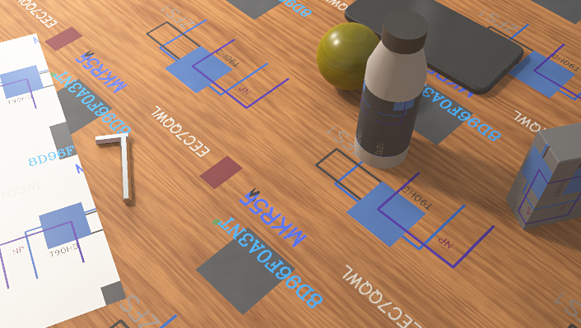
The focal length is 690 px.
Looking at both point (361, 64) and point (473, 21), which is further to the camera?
point (473, 21)

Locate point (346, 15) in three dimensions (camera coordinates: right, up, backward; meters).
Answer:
(0.053, 0.141, -0.661)

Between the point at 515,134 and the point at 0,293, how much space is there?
418 mm

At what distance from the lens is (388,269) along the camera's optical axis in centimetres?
49.8

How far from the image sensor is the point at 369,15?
659 mm

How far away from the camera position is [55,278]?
0.485 meters

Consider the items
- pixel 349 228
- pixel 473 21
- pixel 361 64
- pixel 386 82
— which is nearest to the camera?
pixel 386 82

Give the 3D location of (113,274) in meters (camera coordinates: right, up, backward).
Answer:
(-0.125, -0.079, -0.488)

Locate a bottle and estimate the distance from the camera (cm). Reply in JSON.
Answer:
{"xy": [392, 90], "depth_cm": 48.7}

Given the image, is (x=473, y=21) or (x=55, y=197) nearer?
(x=55, y=197)

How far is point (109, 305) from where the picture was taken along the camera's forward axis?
18.66 inches

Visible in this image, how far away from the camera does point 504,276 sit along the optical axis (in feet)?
1.631

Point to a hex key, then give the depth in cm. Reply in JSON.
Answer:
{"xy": [123, 161], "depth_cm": 54.4}

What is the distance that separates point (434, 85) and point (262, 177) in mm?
182

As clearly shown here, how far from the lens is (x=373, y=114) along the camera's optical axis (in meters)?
0.513

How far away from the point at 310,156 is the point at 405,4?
206 millimetres

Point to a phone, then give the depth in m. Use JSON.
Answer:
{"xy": [447, 37], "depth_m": 0.642}

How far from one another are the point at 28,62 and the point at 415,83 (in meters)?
0.349

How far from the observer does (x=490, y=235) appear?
519 mm

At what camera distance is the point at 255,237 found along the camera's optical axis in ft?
1.679

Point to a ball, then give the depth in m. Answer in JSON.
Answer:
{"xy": [346, 54], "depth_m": 0.566}
